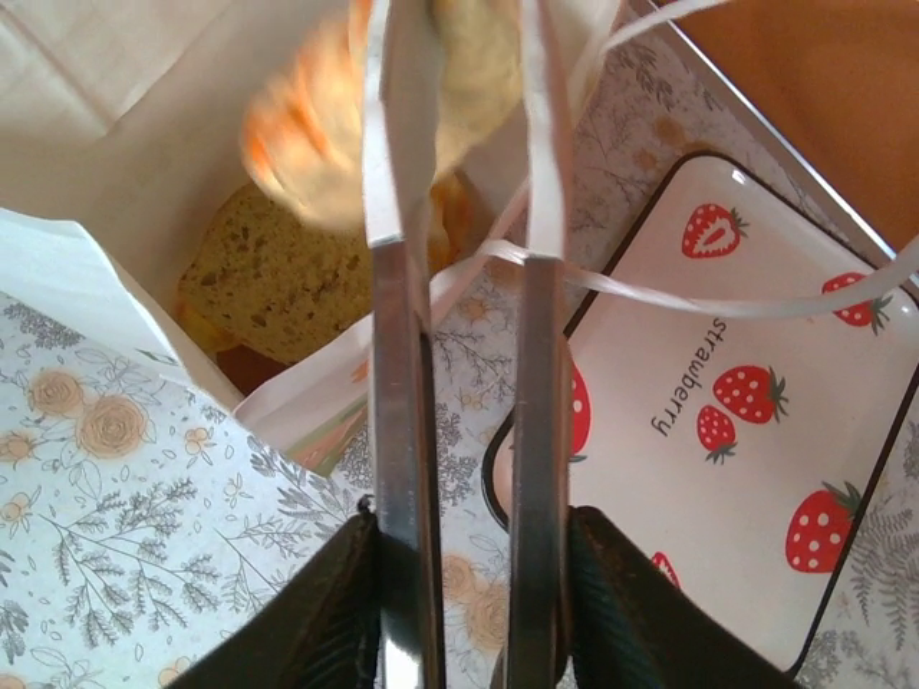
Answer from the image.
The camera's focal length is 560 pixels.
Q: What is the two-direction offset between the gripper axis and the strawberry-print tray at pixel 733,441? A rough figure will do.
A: The sideways and vertical offset from the gripper's axis to the strawberry-print tray at pixel 733,441 is 20 cm to the right and 18 cm down.
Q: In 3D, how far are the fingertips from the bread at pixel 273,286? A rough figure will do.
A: Around 19 cm to the bread at pixel 273,286.
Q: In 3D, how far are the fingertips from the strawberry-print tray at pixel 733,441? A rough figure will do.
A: Around 39 cm to the strawberry-print tray at pixel 733,441.
